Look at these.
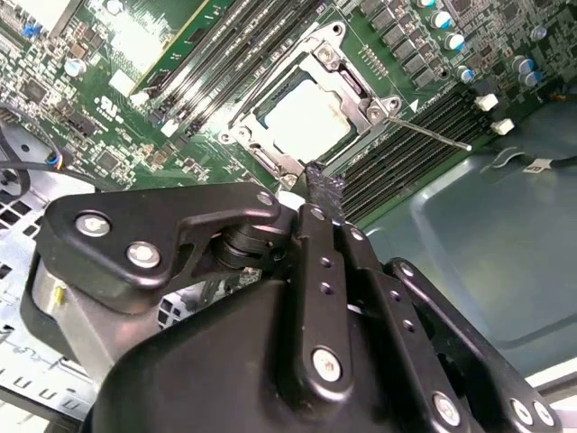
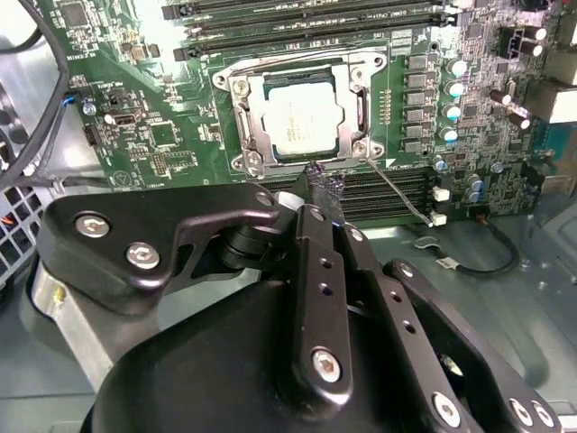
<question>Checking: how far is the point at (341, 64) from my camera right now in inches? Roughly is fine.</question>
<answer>8 inches</answer>
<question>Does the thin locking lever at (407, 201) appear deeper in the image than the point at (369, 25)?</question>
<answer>Yes</answer>
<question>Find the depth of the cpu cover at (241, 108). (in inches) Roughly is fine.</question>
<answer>9 inches</answer>
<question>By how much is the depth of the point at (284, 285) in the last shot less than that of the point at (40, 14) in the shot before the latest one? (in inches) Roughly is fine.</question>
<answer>4 inches</answer>
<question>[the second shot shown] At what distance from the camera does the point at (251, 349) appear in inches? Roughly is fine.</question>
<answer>3 inches</answer>
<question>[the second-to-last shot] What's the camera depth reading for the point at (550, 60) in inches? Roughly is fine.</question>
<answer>8 inches</answer>
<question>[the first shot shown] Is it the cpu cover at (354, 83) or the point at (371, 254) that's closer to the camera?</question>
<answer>The point at (371, 254)</answer>
